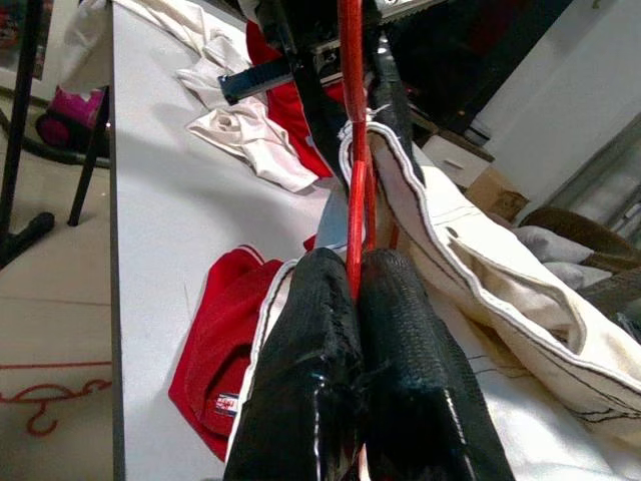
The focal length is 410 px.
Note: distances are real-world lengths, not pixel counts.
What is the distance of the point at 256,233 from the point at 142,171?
0.11 metres

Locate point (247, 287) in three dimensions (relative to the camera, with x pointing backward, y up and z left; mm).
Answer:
(-257, -33, 45)

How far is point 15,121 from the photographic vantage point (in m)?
0.82

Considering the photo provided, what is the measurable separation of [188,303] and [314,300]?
21.1 centimetres

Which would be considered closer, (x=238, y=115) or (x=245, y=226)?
(x=245, y=226)

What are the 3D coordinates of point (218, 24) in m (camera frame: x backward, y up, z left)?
(-0.708, 0.365, 0.176)

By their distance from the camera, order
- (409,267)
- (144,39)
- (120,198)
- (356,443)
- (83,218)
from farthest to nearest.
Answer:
(83,218) → (144,39) → (120,198) → (409,267) → (356,443)

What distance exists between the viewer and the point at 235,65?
1.596ft

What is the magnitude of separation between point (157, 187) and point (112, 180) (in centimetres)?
3.3

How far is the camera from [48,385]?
836 millimetres

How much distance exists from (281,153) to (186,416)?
0.31m

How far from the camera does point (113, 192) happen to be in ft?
1.00

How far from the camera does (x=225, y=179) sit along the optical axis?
397mm

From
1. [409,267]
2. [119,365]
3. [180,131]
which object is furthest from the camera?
[180,131]

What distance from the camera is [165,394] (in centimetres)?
20.4

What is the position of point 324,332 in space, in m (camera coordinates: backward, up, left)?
(-0.061, -0.015, -0.001)

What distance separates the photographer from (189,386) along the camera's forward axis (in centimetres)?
20.3

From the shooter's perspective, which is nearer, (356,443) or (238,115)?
(356,443)

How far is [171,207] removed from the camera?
321mm

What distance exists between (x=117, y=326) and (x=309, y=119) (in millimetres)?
153

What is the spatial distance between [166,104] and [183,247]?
8.82 inches

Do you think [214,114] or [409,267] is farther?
[214,114]

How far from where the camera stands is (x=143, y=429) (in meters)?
0.18
